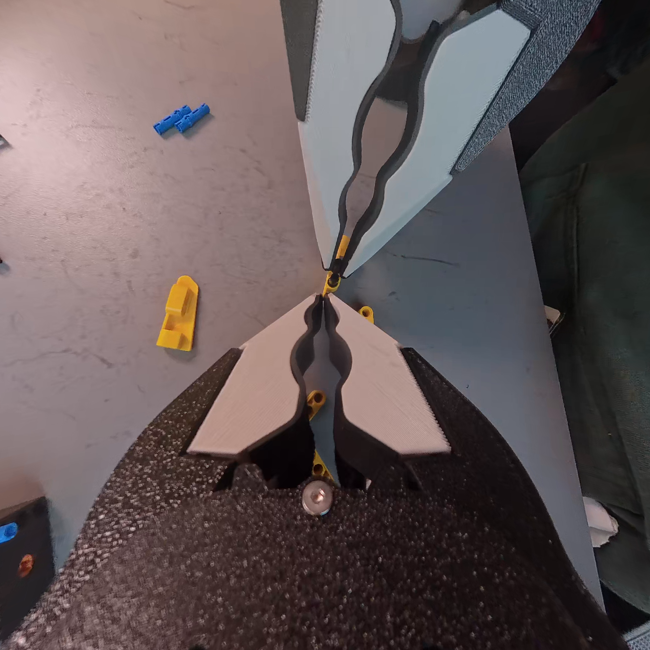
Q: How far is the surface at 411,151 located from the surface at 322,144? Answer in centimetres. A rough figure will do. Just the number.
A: 3
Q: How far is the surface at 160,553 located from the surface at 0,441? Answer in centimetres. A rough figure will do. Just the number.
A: 13
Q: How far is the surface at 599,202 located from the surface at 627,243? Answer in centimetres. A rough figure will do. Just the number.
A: 4
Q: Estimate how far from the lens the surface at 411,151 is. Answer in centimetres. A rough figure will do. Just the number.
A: 10
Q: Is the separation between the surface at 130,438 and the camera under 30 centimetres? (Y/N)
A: Y.
